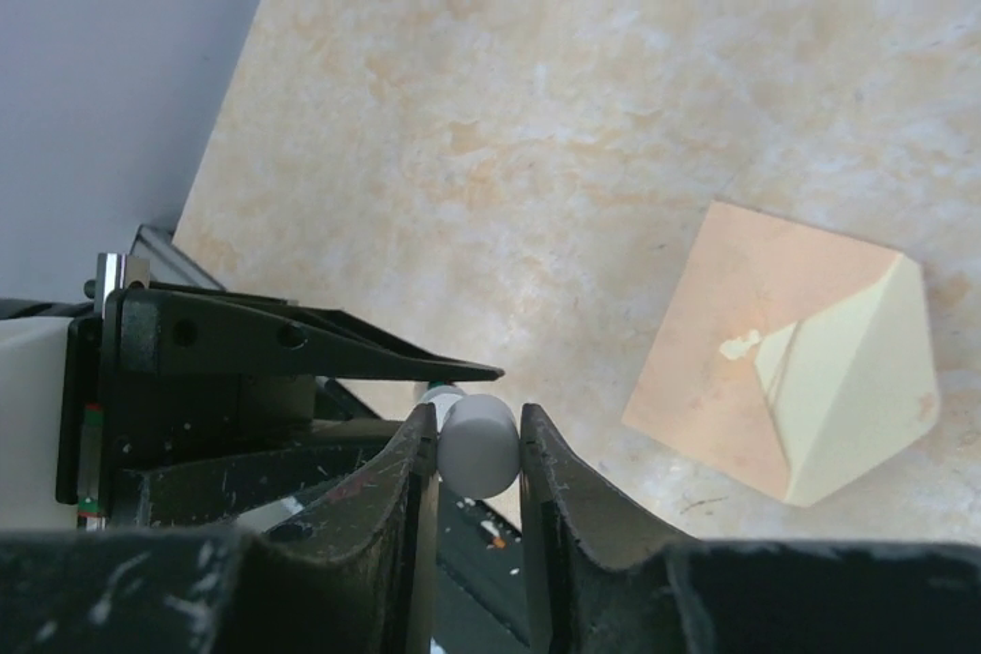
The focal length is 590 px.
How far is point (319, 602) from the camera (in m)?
0.037
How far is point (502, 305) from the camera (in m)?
0.460
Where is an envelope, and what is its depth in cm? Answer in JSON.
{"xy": [785, 391], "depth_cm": 35.9}
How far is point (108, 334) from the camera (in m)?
0.150
